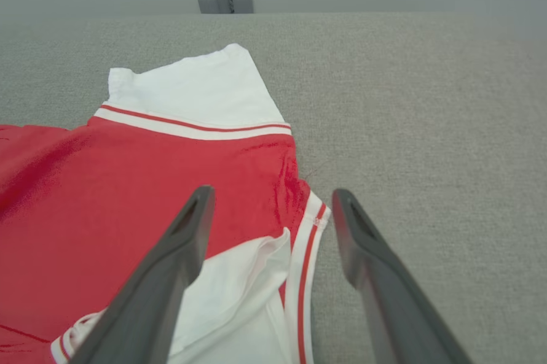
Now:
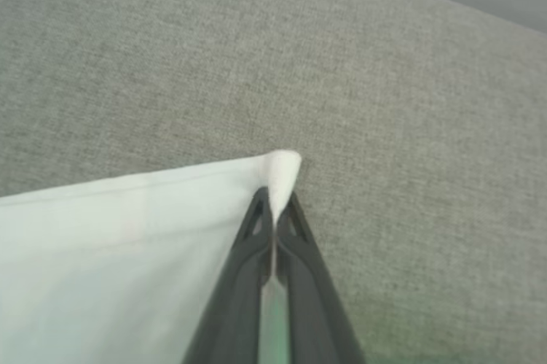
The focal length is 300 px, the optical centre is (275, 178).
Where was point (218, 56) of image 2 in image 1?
[206, 33]
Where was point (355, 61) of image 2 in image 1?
[252, 26]
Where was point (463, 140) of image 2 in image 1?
[292, 35]
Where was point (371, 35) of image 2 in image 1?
[257, 20]
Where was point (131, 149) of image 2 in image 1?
[183, 55]
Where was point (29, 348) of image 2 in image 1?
[160, 96]
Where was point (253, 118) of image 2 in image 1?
[220, 43]
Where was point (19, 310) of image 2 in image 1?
[156, 90]
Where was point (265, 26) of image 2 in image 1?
[220, 25]
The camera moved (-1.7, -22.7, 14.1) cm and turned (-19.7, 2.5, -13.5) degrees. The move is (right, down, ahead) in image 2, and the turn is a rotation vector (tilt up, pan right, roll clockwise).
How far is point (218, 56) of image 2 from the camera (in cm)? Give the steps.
Same point in image 1: (206, 33)
Lens distortion: small
Corrected for the turn = (206, 33) rotated by (19.7, -2.5, 13.5) degrees = (231, -149)
Parallax in y = -149 − 56 = -205 px
Pixels from centre = -149 − 178 = -327 px
Depth = (focal length × move down − pixels from centre × move ahead) / parallax = (300 × (-22.7) − (-327) × 14.1) / (-205) = (-6810 − (-4610.7)) / (-205) = -2199.3 / (-205) = 10.7 cm
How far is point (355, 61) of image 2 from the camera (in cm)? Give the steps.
Same point in image 1: (252, 26)
Lens distortion: small
Corrected for the turn = (252, 26) rotated by (19.7, -2.5, 13.5) degrees = (292, -142)
Parallax in y = -142 − 61 = -203 px
Pixels from centre = -142 − 178 = -320 px
Depth = (focal length × move down − pixels from centre × move ahead) / parallax = (300 × (-22.7) − (-320) × 14.1) / (-203) = (-6810 − (-4512)) / (-203) = -2298 / (-203) = 11.3 cm
